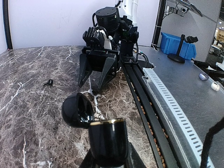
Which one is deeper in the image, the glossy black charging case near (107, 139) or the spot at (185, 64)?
the spot at (185, 64)
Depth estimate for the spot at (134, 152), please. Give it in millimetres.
About 71mm.
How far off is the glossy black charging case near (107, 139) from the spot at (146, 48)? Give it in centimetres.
That's roughly 74.3cm.
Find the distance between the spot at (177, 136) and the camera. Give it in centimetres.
The depth is 20.8cm.
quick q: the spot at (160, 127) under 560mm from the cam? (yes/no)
Yes
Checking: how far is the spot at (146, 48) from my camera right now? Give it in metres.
Around 0.714m.
